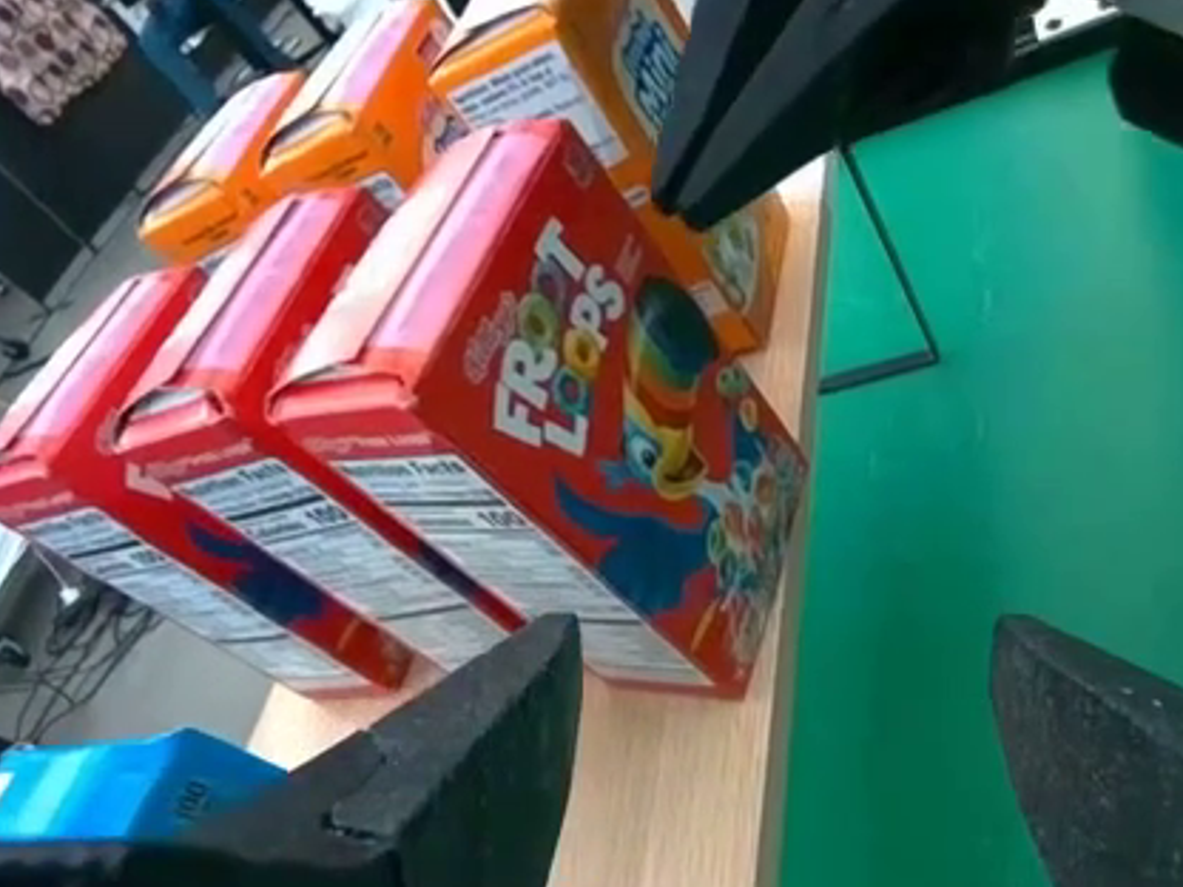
The red cereal box located at 516,388 measures 7.9cm across.
The estimated depth of the red cereal box located at 516,388 from the camera is 16.8cm.
Relative to the camera, the orange box located at 567,41 sits at a depth of 22.6cm.
